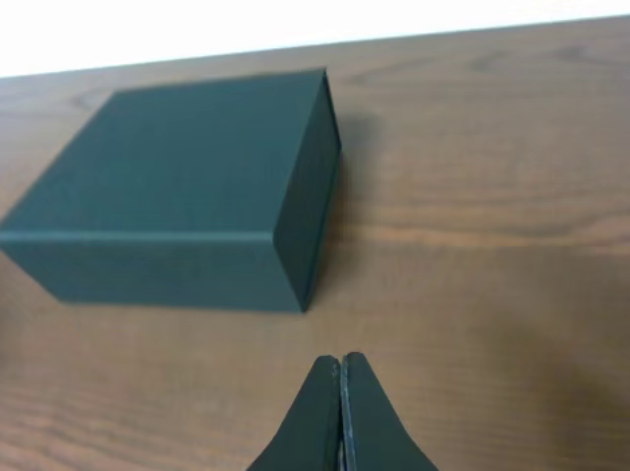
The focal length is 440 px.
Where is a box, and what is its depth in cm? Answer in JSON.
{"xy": [169, 217], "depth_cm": 26.0}
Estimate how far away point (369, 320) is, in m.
0.283
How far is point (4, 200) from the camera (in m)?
0.459
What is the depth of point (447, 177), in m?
0.360
